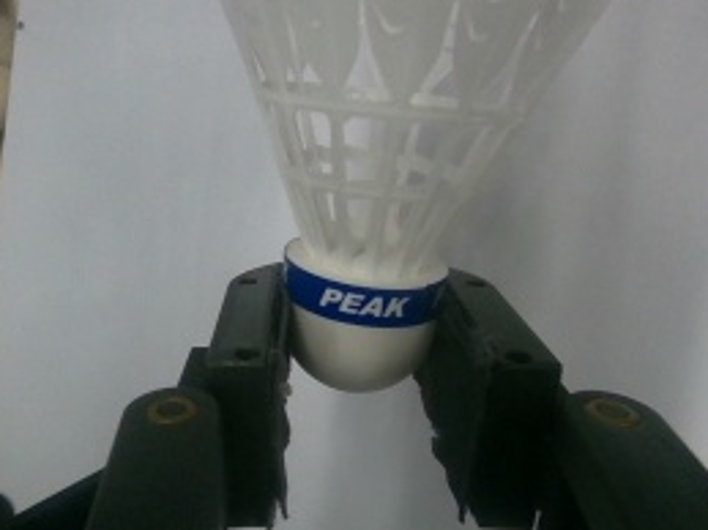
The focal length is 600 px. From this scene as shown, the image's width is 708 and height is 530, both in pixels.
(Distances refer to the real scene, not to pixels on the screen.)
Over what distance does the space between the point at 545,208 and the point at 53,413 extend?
16.6 centimetres

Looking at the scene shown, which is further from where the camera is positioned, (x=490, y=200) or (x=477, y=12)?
(x=490, y=200)

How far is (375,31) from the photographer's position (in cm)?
5.6

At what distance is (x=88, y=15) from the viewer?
0.177 metres

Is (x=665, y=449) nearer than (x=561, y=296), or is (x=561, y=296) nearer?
(x=665, y=449)

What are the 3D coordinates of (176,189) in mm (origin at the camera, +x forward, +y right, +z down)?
(180, -55, -23)

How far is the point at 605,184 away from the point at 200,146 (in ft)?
0.412

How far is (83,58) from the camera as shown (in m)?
0.176

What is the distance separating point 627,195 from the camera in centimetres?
19.4

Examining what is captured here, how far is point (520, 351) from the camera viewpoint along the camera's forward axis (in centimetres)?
7.0

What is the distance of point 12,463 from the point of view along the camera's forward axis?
0.175 metres

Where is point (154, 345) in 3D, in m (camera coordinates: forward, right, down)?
(0.179, -0.062, 0.025)

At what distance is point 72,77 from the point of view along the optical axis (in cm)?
17.6

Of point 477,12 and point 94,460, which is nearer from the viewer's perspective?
point 477,12

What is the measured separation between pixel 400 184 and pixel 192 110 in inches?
5.16

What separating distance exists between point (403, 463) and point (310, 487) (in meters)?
0.030

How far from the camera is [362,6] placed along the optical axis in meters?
0.056
